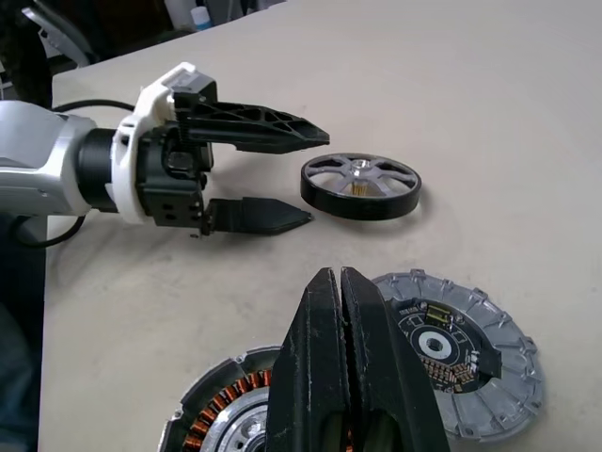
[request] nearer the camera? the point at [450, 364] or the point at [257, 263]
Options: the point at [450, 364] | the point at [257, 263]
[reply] the point at [450, 364]
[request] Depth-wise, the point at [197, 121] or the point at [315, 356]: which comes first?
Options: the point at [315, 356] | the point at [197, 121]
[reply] the point at [315, 356]
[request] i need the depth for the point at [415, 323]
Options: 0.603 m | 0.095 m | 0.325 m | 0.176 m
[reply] 0.176 m
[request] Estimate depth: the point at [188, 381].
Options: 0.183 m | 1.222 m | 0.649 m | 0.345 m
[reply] 0.183 m
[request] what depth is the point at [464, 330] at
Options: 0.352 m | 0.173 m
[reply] 0.173 m
